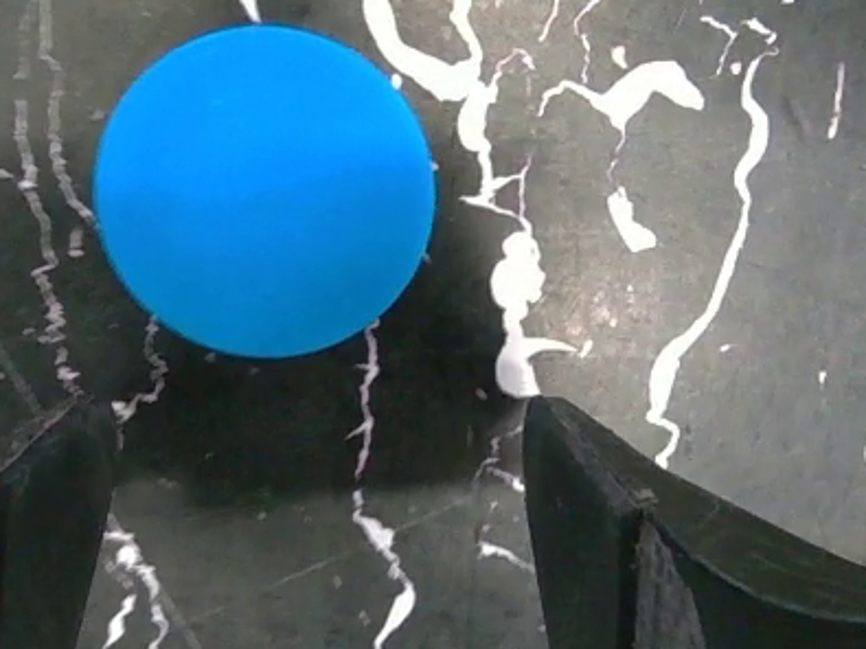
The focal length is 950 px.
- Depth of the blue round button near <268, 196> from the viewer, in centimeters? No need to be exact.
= 14
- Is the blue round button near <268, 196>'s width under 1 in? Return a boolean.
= False
